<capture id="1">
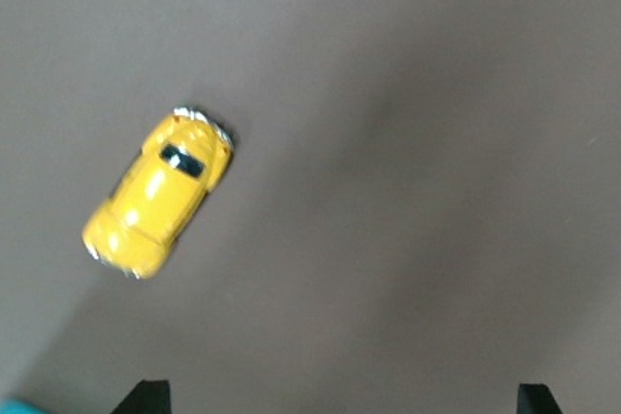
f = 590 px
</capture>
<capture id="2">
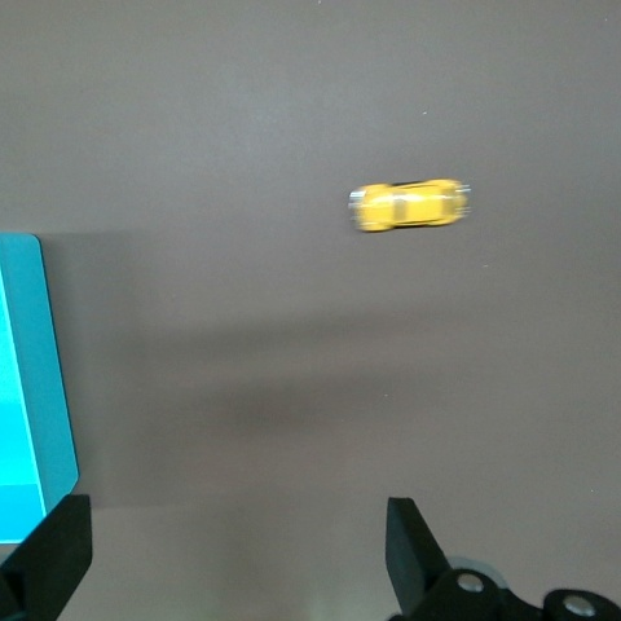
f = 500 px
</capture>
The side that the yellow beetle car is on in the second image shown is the right.
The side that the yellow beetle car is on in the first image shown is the left.
